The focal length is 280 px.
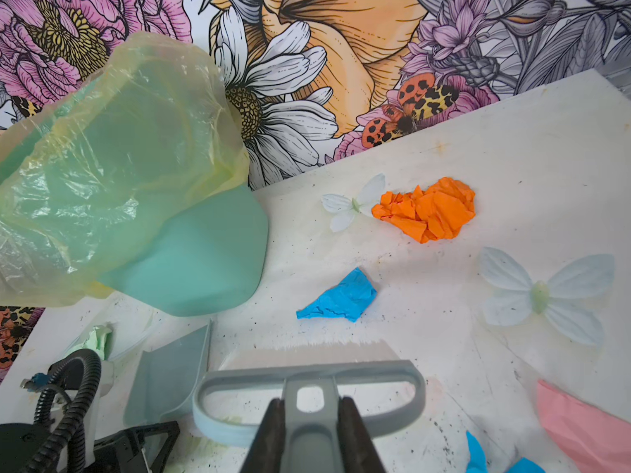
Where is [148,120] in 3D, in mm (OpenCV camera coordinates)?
(-145, -93, 245)

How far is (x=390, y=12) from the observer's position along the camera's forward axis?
36.6cm

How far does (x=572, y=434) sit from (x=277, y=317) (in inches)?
11.54

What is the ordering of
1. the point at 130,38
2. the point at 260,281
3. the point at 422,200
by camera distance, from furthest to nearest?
the point at 260,281, the point at 422,200, the point at 130,38

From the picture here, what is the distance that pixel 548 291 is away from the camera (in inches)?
10.19

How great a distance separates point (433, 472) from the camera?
0.22 metres

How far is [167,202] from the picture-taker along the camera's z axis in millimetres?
256

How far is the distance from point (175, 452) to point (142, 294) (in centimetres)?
18.3

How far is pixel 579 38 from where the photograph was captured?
15.20 inches

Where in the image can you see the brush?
(373, 368)

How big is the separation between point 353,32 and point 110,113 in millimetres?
307

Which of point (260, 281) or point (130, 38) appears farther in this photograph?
point (260, 281)

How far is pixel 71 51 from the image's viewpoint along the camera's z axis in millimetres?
401

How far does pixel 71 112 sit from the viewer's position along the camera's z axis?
21.2cm

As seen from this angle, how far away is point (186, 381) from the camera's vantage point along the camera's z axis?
1.191 feet

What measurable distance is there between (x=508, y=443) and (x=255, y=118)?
48.9 centimetres

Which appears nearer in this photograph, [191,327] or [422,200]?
[422,200]

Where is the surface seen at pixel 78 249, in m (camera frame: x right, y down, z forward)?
(-0.198, 0.011, 0.228)
